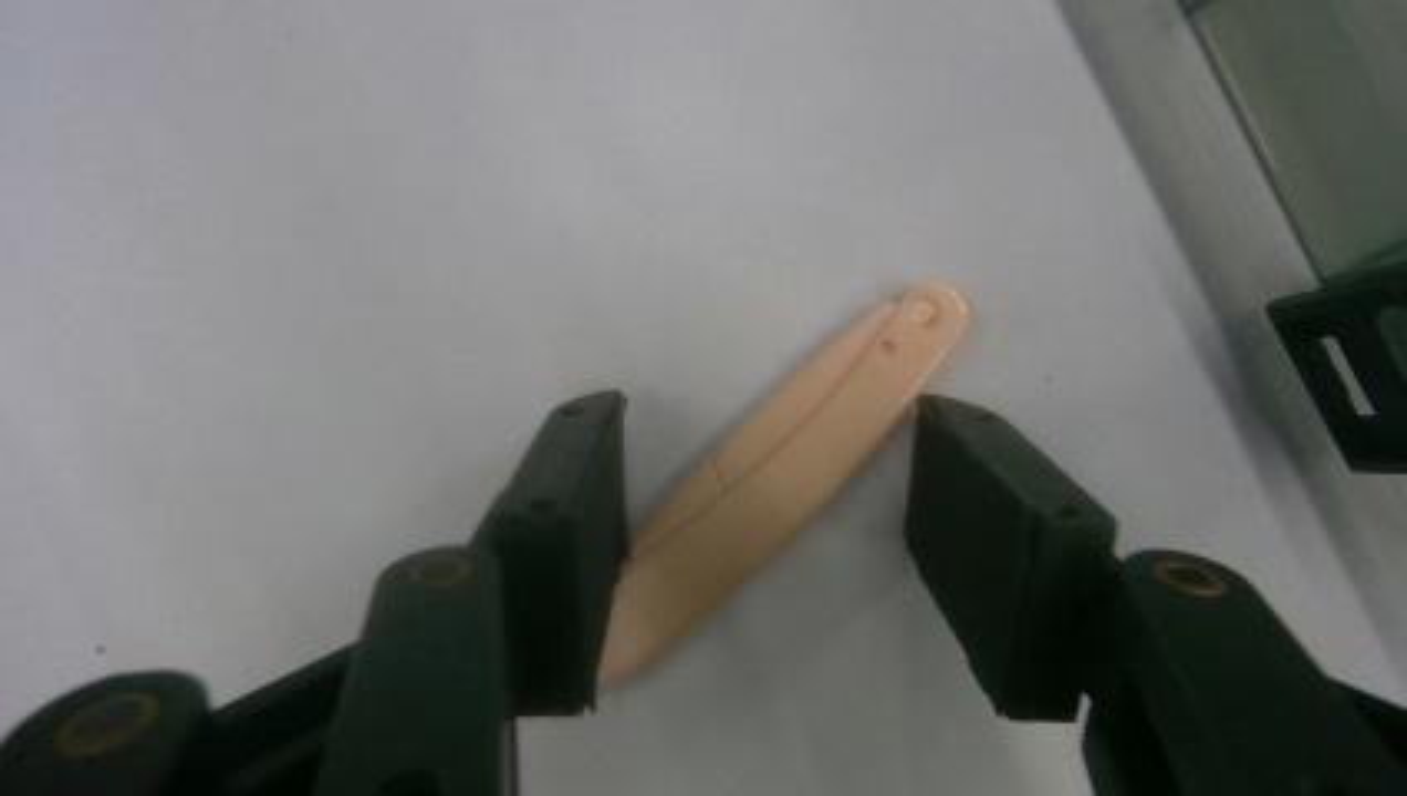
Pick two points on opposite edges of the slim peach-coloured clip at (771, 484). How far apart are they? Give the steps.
Physical size ≈ 1.7 cm
Edge pixels: (726, 439), (808, 521)
Size in the image = √((808 − 726)² + (521 − 439)²) = 116 px
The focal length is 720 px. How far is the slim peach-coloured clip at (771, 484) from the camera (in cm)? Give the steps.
Distance = focal length × physical size / size in the image = 720 × 1.7 / 116 = 10.6 cm
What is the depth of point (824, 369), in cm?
10.7
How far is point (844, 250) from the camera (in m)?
0.109
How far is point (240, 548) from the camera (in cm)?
11.2
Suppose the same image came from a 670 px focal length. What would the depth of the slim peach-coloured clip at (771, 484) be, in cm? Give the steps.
Distance = focal length × physical size / size in the image = 670 × 1.7 / 116 = 9.8 cm
